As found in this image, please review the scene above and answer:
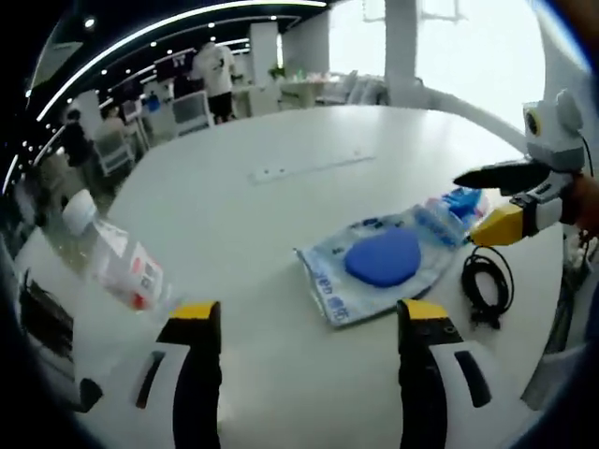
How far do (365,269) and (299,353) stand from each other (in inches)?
4.60

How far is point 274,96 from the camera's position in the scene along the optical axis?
8.528 feet

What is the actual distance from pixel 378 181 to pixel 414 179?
0.301 ft

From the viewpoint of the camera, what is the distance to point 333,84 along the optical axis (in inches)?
99.75

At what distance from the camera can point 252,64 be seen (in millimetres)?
4110

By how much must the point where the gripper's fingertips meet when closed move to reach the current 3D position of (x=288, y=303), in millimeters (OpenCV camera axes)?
(-17, 42, 78)

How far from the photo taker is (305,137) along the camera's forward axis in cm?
56.6

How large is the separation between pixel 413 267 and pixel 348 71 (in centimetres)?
417.4

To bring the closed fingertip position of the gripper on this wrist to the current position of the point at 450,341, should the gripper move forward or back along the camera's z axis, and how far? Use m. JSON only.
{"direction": "back", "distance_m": 0.074}

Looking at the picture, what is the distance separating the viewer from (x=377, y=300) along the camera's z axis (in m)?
0.189

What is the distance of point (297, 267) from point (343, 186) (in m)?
0.190

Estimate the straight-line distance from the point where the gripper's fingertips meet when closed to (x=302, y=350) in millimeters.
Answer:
86

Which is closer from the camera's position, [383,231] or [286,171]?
[383,231]

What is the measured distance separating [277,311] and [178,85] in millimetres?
2610

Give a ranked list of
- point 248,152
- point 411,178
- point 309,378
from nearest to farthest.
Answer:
point 309,378
point 411,178
point 248,152

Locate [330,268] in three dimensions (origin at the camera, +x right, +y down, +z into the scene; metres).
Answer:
(0.027, 0.057, 0.224)

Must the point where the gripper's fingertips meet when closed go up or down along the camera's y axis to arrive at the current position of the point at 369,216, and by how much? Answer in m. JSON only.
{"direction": "up", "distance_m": 0.055}

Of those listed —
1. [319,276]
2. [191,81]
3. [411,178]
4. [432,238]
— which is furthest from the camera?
[191,81]

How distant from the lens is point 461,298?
18.2 centimetres

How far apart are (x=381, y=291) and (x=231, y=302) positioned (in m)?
0.169

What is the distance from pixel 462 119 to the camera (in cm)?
119.7

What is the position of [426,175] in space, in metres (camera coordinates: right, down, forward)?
(0.279, -0.103, 0.398)

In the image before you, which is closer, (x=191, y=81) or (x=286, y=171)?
(x=286, y=171)

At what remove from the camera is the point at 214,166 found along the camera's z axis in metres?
0.453

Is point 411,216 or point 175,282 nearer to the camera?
point 175,282

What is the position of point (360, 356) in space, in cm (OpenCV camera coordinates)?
(5.2, 13.4, 15.4)

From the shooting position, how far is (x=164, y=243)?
267mm
